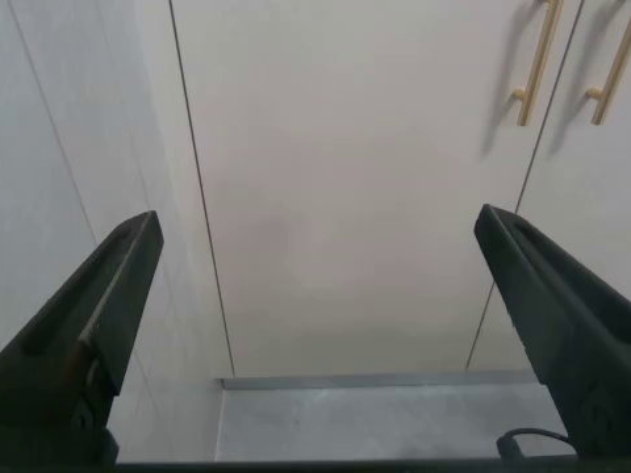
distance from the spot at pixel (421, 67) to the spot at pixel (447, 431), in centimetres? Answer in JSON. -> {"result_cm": 62}
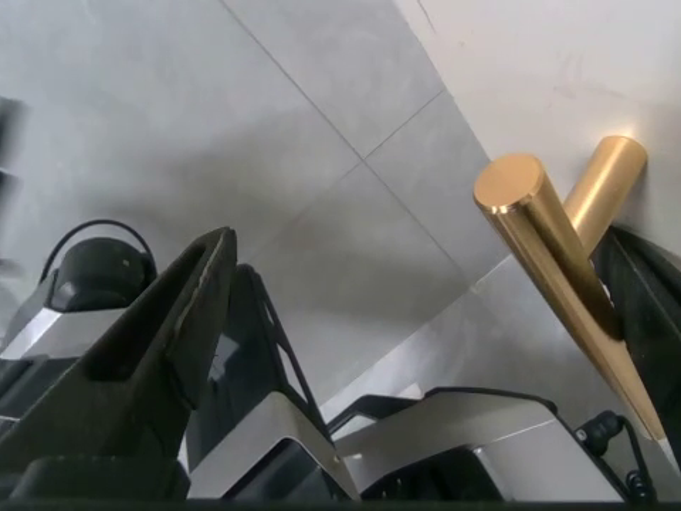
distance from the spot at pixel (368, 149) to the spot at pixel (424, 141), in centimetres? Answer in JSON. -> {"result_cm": 9}
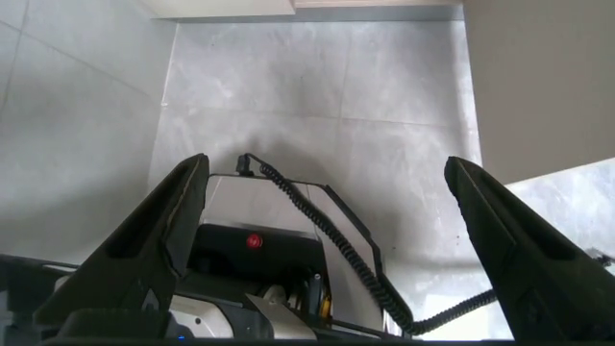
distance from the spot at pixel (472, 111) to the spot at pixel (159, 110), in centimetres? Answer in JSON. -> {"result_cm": 87}
